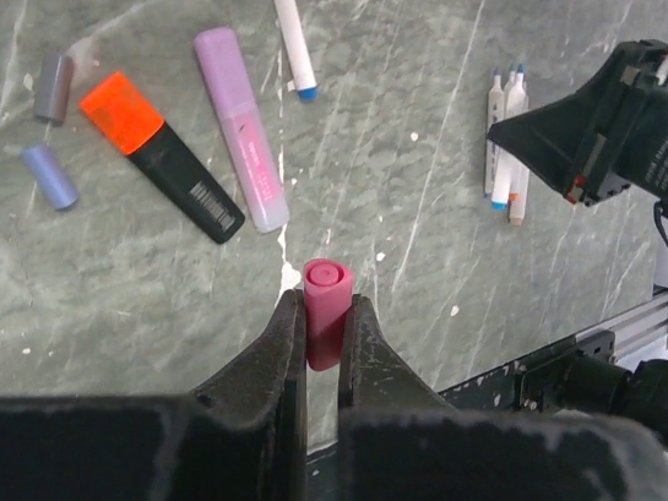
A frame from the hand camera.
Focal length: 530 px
Operator: Based on this photo, what's the distance between the lilac highlighter near column 242, row 130 and the orange highlighter near column 159, row 161?
[1] 5.0 cm
[2] 3.3 cm
Robot: [1]
Operator: Pick the farther one: the pink cap near column 326, row 290 or the lilac highlighter near column 242, row 130.
[1] the pink cap
[2] the lilac highlighter
Robot: [2]
Operator: What's the depth of pixel column 476, row 219 in this frame?
[1] 72.4 cm
[2] 46.1 cm
Robot: [2]
